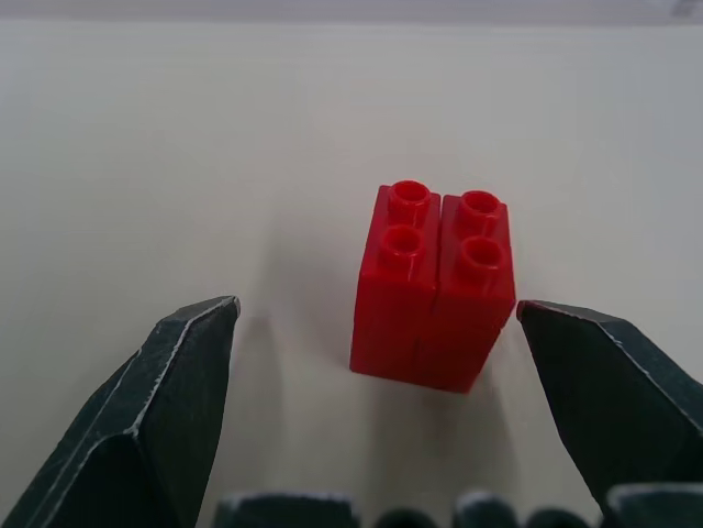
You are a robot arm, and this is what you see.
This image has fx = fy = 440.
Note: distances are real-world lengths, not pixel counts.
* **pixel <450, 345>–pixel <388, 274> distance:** 1 in
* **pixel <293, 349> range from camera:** 4 in
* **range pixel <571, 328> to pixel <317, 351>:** 2 in
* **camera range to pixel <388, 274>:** 3 in
